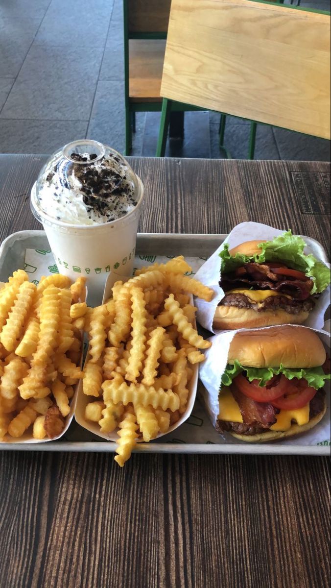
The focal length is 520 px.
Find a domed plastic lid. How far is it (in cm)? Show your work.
Pixel: (85, 185)
Edge pixels: (35, 192), (137, 179)
Size in the image = √((137 − 35)² + (192 − 179)²) = 103 px
Physical size ≈ 9.6 cm
Distance from the camera = focal length × physical size ÷ size in the image = 520 × 9.6 ÷ 103 = 48.5 cm
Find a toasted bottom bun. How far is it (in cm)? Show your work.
Pixel: (283, 433)
Edge pixels: (236, 438), (324, 414)
Size in the image = √((324 − 236)² + (438 − 414)²) = 91 px
Physical size ≈ 8.5 cm
Distance from the camera = focal length × physical size ÷ size in the image = 520 × 8.5 ÷ 91 = 48.6 cm
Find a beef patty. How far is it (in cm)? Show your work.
Pixel: (258, 429)
Edge pixels: (218, 431), (322, 402)
Size in the image = √((322 − 218)² + (431 − 402)²) = 108 px
Physical size ≈ 10.1 cm
Distance from the camera = focal length × physical size ÷ size in the image = 520 × 10.1 ÷ 108 = 48.6 cm
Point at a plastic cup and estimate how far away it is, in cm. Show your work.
Pixel: (91, 240)
Edge pixels: (69, 146), (100, 302)
Size in the image = √((100 − 69)² + (302 − 146)²) = 159 px
Physical size ≈ 15.6 cm
Distance from the camera = focal length × physical size ÷ size in the image = 520 × 15.6 ÷ 159 = 51.0 cm
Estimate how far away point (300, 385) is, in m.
0.504
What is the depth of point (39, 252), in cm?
63.0
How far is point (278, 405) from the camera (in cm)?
49.0
